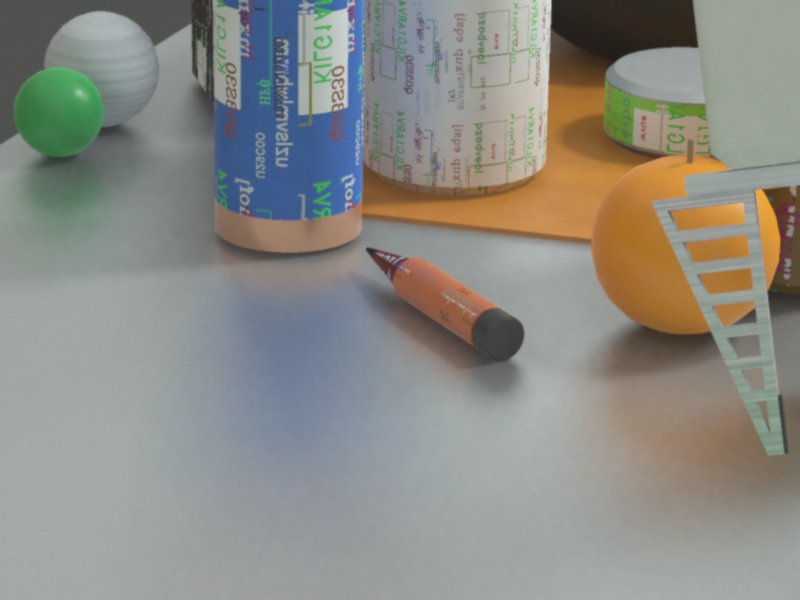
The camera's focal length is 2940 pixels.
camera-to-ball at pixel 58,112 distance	4.6 feet
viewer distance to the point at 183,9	14.6 feet
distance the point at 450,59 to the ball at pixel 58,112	0.6 feet
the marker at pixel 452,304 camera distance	3.9 feet
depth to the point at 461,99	4.4 feet
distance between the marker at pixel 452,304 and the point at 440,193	0.6 feet
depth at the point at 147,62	4.7 feet
